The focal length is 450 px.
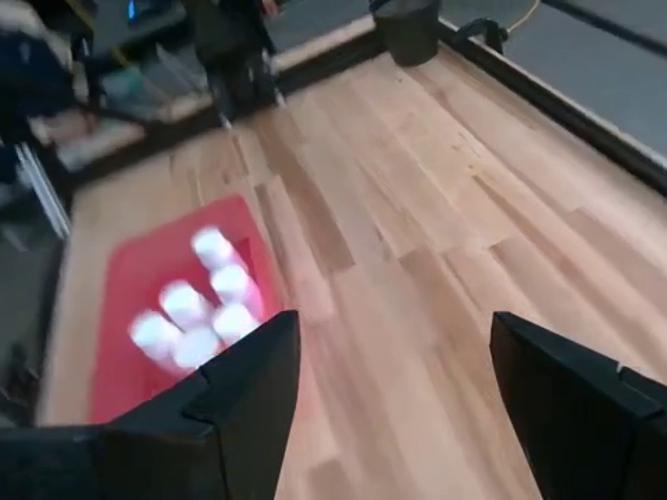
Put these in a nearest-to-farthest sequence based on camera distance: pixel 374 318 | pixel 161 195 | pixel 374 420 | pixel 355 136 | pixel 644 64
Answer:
pixel 374 420 < pixel 374 318 < pixel 355 136 < pixel 161 195 < pixel 644 64

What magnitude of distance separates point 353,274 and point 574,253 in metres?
0.235

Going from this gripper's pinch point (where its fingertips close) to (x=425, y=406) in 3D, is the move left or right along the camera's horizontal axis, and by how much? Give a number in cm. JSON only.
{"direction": "right", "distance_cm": 6.6}

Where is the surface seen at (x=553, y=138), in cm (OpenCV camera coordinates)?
(28.1, -14.3, 55.6)

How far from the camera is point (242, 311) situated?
44.1 centimetres

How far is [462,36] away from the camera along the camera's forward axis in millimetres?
750

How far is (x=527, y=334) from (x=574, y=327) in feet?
1.181

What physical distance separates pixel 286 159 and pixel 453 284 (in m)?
0.364

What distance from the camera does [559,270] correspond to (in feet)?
1.431

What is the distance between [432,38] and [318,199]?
14.38 inches

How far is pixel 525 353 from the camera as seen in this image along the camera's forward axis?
0.084m

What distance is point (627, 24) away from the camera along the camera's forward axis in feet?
6.859

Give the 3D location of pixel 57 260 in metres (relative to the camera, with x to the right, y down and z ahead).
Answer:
(-0.435, 0.017, 0.731)

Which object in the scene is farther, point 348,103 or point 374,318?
point 348,103

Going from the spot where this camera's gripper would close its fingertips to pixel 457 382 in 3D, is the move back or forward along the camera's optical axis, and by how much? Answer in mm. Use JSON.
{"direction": "forward", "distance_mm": 290}

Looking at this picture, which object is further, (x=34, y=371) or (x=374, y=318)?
(x=34, y=371)

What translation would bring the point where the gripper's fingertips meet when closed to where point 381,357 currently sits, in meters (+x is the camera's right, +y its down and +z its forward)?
(0.031, 0.087, 0.331)

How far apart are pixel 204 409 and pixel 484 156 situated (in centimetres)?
57.4

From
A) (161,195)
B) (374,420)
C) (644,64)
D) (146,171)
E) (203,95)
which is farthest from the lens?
(644,64)

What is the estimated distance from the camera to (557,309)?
41.2 cm

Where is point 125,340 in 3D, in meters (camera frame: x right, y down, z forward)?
(-0.235, 0.103, 0.521)

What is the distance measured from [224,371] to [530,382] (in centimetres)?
5.6

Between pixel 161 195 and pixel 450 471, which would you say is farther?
pixel 161 195

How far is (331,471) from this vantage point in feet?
1.266

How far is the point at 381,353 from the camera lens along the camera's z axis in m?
0.443

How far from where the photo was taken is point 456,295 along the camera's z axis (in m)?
0.456

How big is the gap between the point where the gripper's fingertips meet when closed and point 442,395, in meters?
0.319
